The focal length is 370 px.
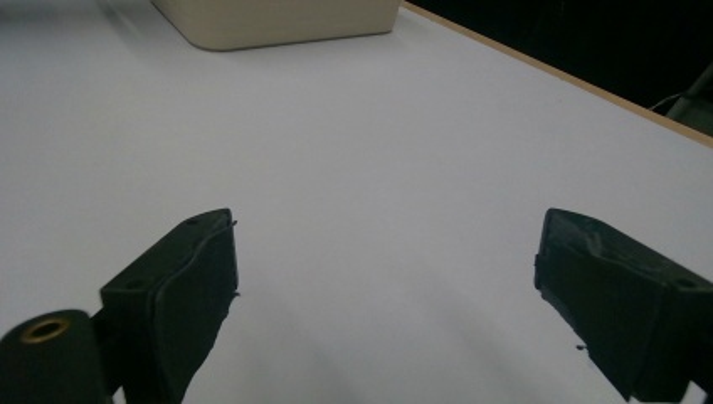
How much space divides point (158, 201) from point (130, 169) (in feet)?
0.11

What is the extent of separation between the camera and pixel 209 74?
0.30 m

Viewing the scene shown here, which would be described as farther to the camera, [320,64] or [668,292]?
[320,64]

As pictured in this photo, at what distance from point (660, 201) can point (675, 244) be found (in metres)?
0.05

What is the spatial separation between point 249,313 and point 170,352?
0.09m

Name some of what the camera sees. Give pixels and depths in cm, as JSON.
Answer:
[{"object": "beige tub", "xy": [276, 22], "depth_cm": 34.7}]

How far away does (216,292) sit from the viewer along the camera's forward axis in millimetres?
82

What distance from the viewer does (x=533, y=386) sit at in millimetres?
148

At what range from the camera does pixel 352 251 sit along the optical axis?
0.610 ft

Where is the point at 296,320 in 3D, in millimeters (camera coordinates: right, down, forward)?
(-25, 50, 154)

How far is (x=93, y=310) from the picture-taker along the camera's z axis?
14.2 centimetres

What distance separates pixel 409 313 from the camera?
0.16 meters

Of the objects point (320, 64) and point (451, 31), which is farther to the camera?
point (451, 31)

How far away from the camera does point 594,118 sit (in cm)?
35.2

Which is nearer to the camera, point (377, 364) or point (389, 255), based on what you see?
point (377, 364)

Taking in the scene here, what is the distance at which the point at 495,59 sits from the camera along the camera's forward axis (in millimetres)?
436

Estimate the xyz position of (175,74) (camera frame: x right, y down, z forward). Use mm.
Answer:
(-144, -102, 292)

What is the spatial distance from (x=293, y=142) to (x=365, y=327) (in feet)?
0.46
